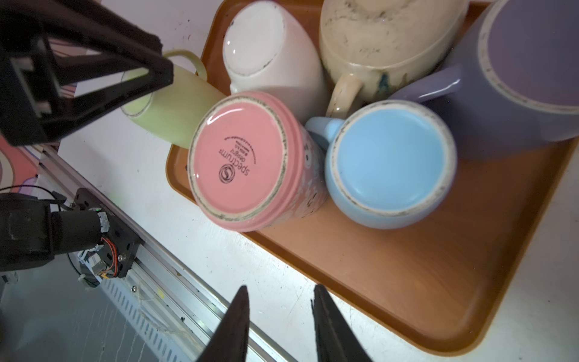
Relative to the gripper's current aim, how far over and up or down is the light blue ceramic mug near (391, 163)? A rough figure will do. -> Right by 6 cm, then up by 5 cm
Along the approach direction, how far must the gripper still advance to reach the light blue ceramic mug near (391, 163)? A rough figure will do. -> 4 cm
